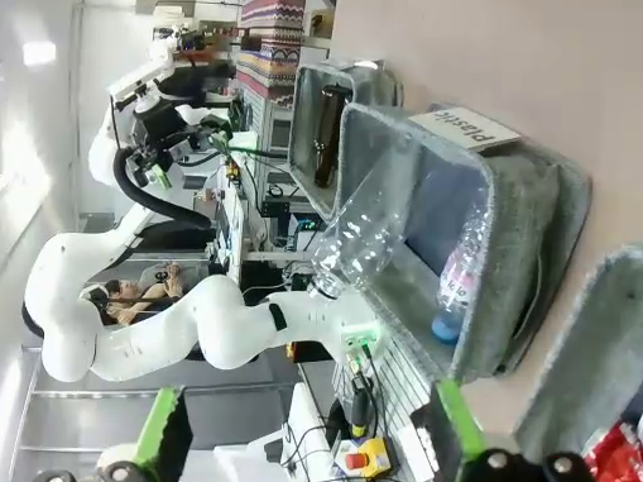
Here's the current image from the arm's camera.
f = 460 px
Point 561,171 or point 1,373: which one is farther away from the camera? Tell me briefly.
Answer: It would be point 1,373.
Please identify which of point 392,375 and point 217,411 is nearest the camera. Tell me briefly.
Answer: Point 392,375 sits closer.
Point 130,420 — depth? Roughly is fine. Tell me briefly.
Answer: I'd estimate 3.1 m.
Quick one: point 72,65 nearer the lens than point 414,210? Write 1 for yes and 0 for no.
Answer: 0
